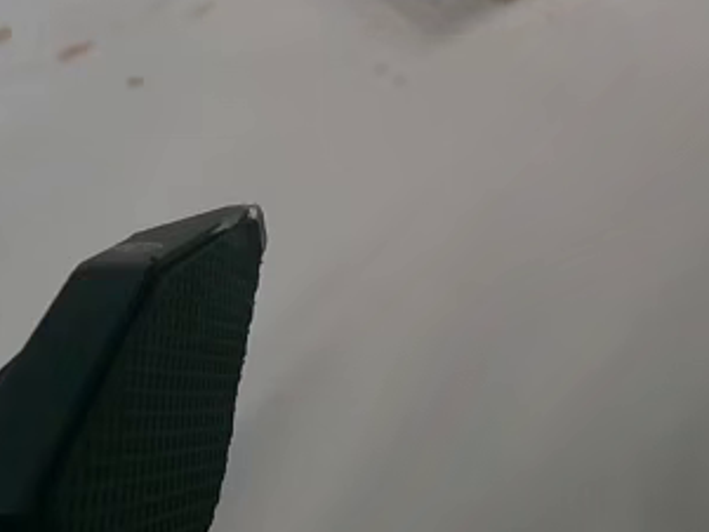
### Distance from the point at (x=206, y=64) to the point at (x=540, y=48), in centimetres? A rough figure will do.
Roughly 8 cm.

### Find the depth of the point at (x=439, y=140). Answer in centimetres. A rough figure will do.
I'd say 21 cm.

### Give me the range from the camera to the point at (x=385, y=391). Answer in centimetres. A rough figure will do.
The camera is 18 cm from the point at (x=385, y=391).

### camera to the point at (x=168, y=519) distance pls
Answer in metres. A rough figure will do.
Roughly 0.08 m from the viewpoint.

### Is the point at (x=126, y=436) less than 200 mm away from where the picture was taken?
yes

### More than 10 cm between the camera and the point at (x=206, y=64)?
yes

